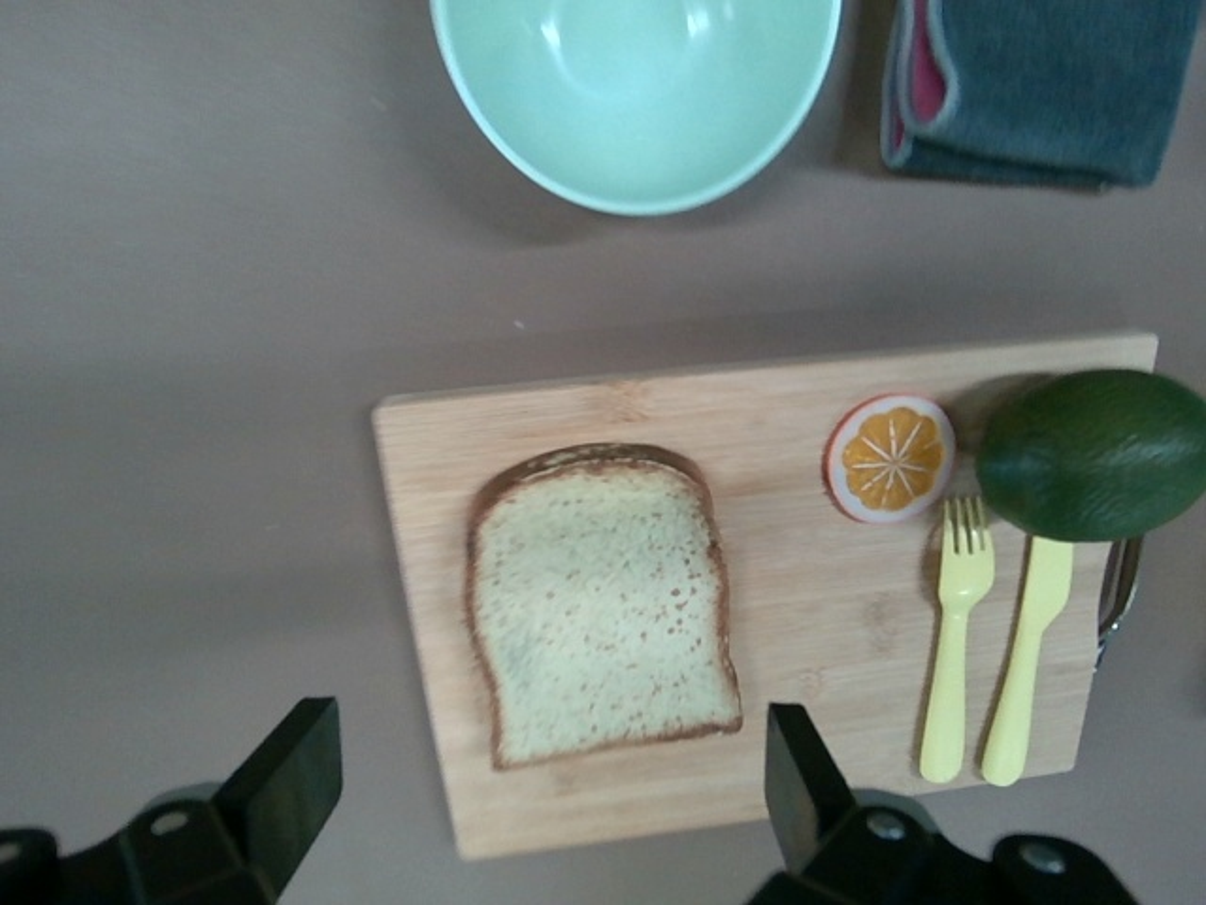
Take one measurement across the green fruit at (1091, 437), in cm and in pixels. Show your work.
Real size ~ 6.3 cm
Edge pixels: (1091, 372), (1091, 540)
Size in the image = 540 - 372 = 168 px
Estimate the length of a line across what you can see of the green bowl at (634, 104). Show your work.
Real size ~ 10.4 cm
Edge pixels: (468, 107), (809, 107)
Size in the image = 809 - 468 = 341 px
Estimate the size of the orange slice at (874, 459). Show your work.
Real size ~ 5.6 cm
Edge pixels: (826, 459), (952, 459)
Size in the image = 952 - 826 = 126 px
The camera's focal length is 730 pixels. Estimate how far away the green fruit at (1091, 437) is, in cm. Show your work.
Distance from the camera = focal length * real size / size in the image = 730 * 6.3 / 168 = 27.4 cm
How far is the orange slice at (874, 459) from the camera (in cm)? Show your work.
Distance from the camera = focal length * real size / size in the image = 730 * 5.6 / 126 = 32.4 cm
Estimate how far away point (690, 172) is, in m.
0.240
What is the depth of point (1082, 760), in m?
0.400
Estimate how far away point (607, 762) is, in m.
0.356
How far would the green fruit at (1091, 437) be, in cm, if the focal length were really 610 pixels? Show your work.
Distance from the camera = focal length * real size / size in the image = 610 * 6.3 / 168 = 22.9 cm
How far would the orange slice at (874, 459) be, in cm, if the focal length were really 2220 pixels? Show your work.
Distance from the camera = focal length * real size / size in the image = 2220 * 5.6 / 126 = 98.7 cm
